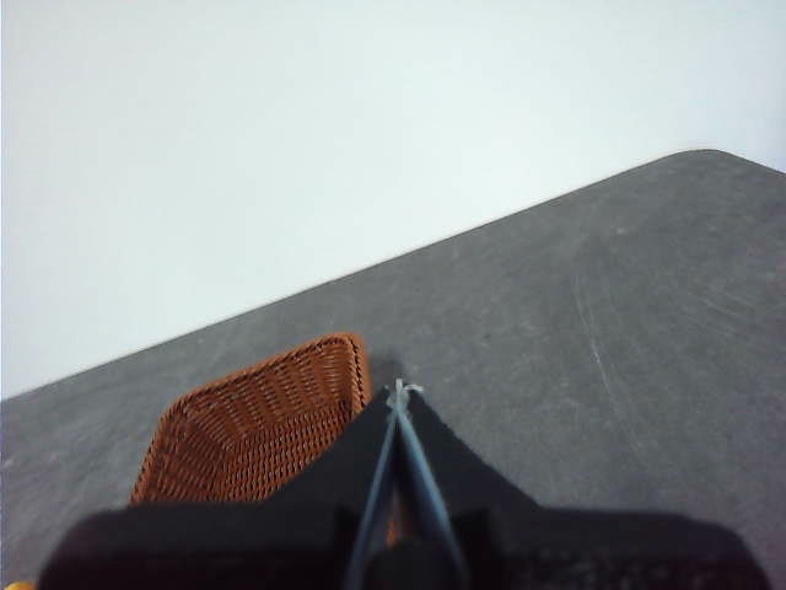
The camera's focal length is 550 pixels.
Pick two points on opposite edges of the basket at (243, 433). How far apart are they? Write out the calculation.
Actual size ≈ 18.9 cm
Opposite edges: (137, 481), (370, 386)
Size in pixels = sqrt((370 - 137)^2 + (481 - 386)^2) = 252 px
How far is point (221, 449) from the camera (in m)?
0.516
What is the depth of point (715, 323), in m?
0.455
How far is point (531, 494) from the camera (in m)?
0.376
